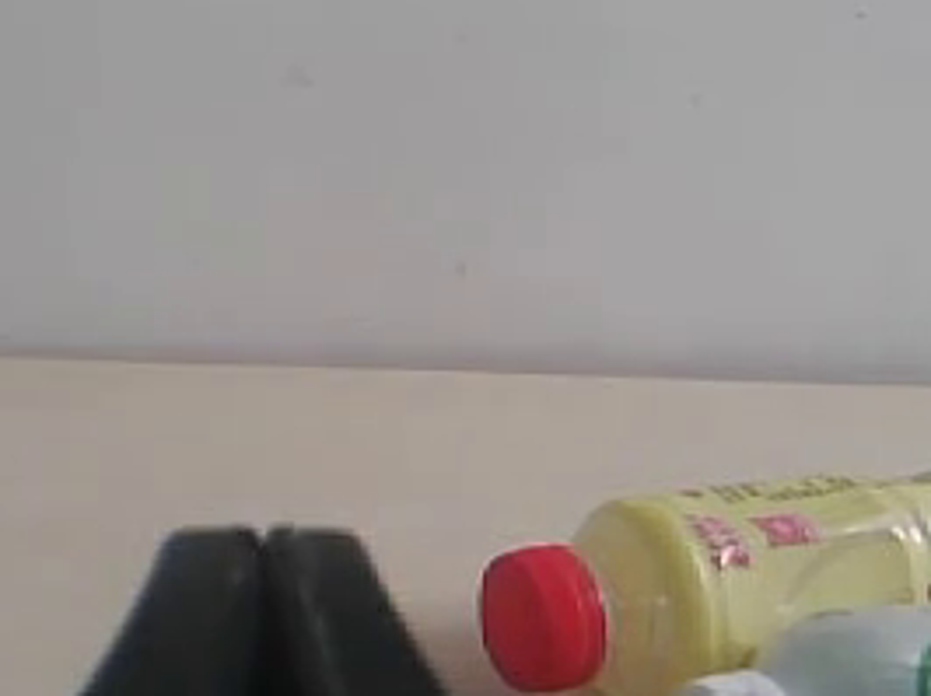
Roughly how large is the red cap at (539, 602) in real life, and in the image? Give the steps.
Actual size: about 4.1 cm
Edge pixels: (525, 547), (561, 690)
Apparent size = sqrt((561 - 525)^2 + (690 - 547)^2) = 147 px
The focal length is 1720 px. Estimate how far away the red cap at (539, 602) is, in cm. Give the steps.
Distance = focal length * actual size / apparent size = 1720 * 4.1 / 147 = 48.0 cm
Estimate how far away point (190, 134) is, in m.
0.70
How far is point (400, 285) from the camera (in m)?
0.73
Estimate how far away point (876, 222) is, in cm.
76.0
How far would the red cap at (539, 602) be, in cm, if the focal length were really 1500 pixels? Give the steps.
Distance = focal length * actual size / apparent size = 1500 * 4.1 / 147 = 41.8 cm
